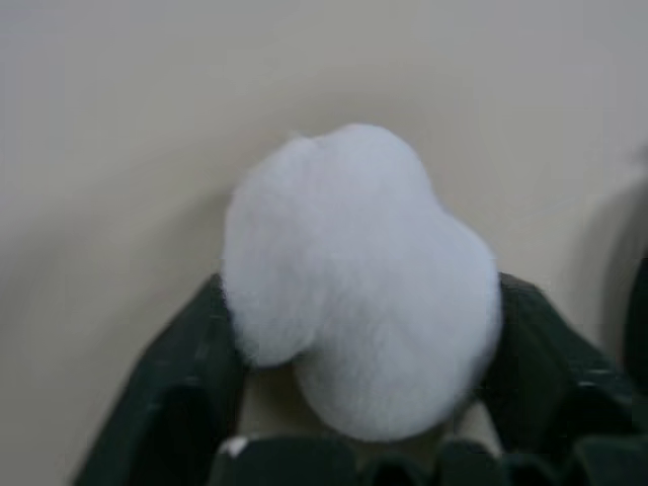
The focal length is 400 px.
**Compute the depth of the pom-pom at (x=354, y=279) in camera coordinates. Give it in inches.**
3 inches

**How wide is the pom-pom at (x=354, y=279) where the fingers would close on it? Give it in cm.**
5 centimetres

